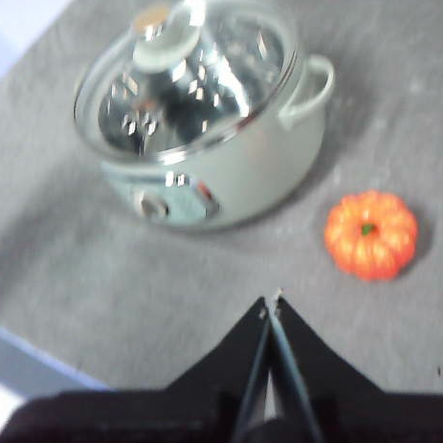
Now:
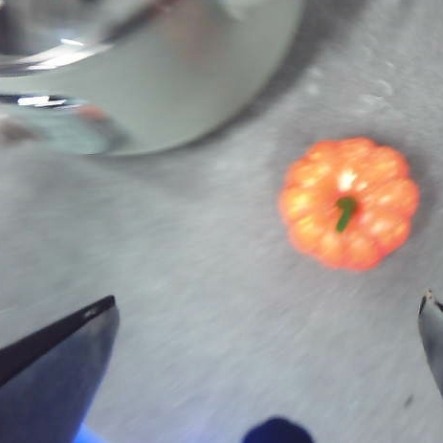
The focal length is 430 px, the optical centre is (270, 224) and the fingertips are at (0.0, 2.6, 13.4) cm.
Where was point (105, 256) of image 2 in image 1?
[201, 300]
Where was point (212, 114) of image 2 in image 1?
[273, 192]
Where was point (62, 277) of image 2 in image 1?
[169, 319]
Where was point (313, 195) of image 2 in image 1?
[345, 225]
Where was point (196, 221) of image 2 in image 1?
[264, 267]
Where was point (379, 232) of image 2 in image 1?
[393, 244]
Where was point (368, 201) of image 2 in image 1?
[382, 224]
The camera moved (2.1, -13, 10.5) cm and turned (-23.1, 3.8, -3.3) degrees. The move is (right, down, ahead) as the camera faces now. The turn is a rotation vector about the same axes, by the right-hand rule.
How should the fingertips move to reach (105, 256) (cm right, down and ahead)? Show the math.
In image 1: (201, 300)
Lens distortion: small
Corrected for the turn = (201, 300) rotated by (23.1, -3.8, 3.3) degrees = (171, 119)
Disparity in y = 119 − 256 = -137 px
Pixels from centre = 119 − 224 = -105 px
Depth = (focal length × move down − pixels from centre × move ahead) / disparity = (430 × (-13) − (-105) × 10.5) / (-137) = (-5590 − (-1102.5)) / (-137) = -4487.5 / (-137) = 32.8 cm
Right of the camera = (x − centre x) × depth / focal length = (105 − 270) × 32.8 / 430 = -12.6 cm
Down from the camera = (y − centre y) × depth / focal length = (256 − 224) × 32.8 / 430 = 2.4 cm
Offset = (right, down, depth) − fingertips = (-12.6, 2.4, 32.8) − (0.0, 2.6, 13.4) = (-12.6, -0.2, 19.4) cm
Between the fingers? no
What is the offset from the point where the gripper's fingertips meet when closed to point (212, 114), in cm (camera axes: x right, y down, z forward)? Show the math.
In image 1: (273, 192)
Lens distortion: small
Corrected for the turn = (273, 192) rotated by (23.1, -3.8, 3.3) degrees = (250, 1)
Disparity in y = 1 − 114 = -113 px
Pixels from centre = 1 − 224 = -223 px
Depth = (focal length × move down − pixels from centre × move ahead) / disparity = (430 × (-13) − (-223) × 10.5) / (-113) = (-5590 − (-2341.5)) / (-113) = -3248.5 / (-113) = 28.7 cm
Right of the camera = (x − centre x) × depth / focal length = (212 − 270) × 28.7 / 430 = -3.9 cm
Down from the camera = (y − centre y) × depth / focal length = (114 − 224) × 28.7 / 430 = -7.3 cm
Offset = (right, down, depth) − fingertips = (-3.9, -7.3, 28.7) − (0.0, 2.6, 13.4) = (-3.9, -9.9, 15.3) cm
Between the fingers? no
